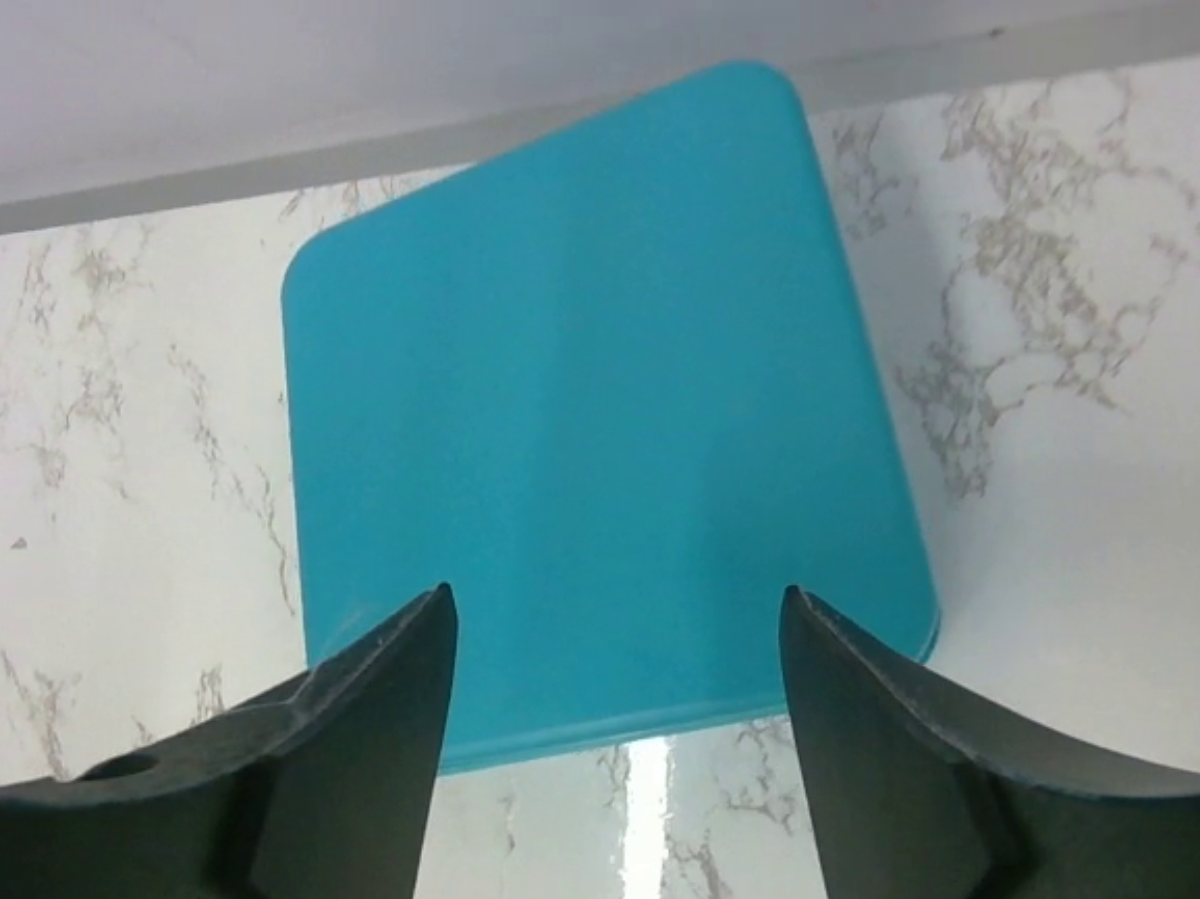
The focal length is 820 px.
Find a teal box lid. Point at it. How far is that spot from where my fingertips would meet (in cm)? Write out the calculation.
Where the fingertips would meet: pixel (614, 613), depth ≈ 14.9 cm
Teal box lid: pixel (584, 393), depth ≈ 23.3 cm
Forward = object depth - fingertip depth = 23.3 - 14.9 = 8.4 cm
Right of the fingertips ≈ -1.0 cm
Down from the fingertips ≈ -5.1 cm
Total distance = sqrt(forward^2 + right^2 + down^2) = sqrt(8.4^2 + (-1.0)^2 + (-5.1)^2) = 9.9 cm
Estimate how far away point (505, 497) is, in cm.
23.7
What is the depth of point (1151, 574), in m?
0.233
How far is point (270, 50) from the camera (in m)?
0.316
